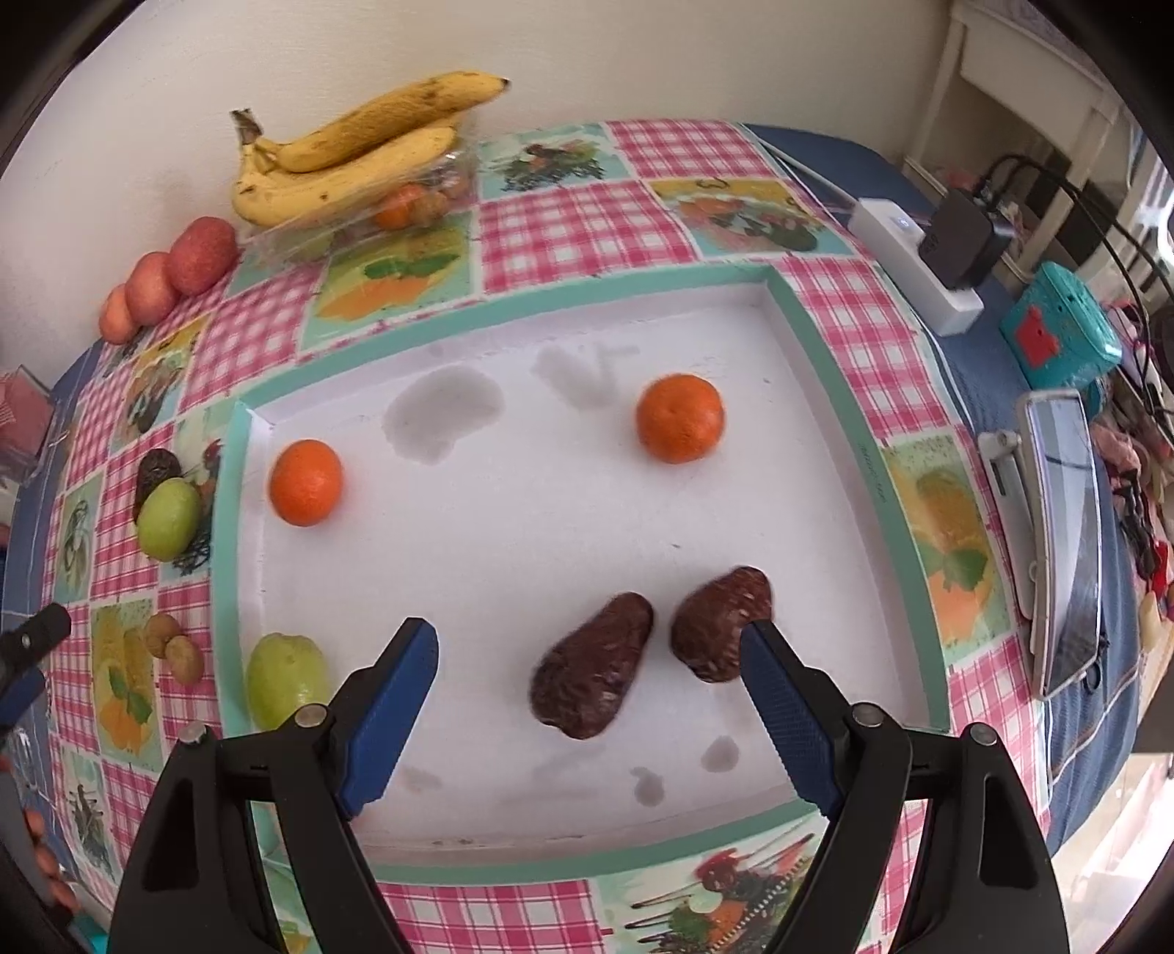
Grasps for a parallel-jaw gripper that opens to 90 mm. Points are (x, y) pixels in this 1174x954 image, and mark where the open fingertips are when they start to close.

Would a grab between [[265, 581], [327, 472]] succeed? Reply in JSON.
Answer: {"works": false, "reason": "finger_hits_object"}

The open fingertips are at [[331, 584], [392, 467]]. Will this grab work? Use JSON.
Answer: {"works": false, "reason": "misses"}

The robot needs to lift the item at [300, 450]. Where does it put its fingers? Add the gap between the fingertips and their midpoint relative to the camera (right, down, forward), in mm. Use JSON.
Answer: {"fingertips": [[288, 549], [351, 436]], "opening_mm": 61, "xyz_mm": [-124, -6, 183]}

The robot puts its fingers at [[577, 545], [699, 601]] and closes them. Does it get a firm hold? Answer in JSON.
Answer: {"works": false, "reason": "misses"}

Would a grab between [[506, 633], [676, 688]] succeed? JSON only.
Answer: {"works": true}

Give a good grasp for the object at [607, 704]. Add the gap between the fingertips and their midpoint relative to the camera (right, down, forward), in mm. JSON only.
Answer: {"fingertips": [[528, 625], [660, 688]], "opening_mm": 53, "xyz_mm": [3, 55, 156]}

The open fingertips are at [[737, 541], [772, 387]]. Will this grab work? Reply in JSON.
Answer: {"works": false, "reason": "misses"}

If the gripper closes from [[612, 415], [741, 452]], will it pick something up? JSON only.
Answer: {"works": true}

